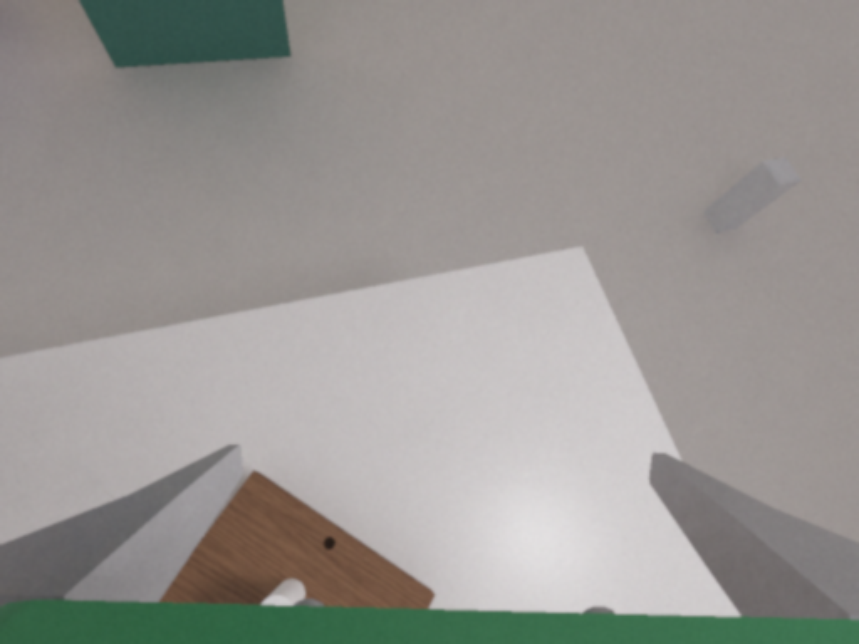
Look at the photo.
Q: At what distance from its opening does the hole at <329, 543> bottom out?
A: 1.1 centimeters.
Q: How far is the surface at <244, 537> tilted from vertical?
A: 90 deg.
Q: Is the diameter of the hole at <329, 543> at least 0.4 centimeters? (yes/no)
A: Yes.
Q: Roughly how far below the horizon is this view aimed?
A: 66 deg.
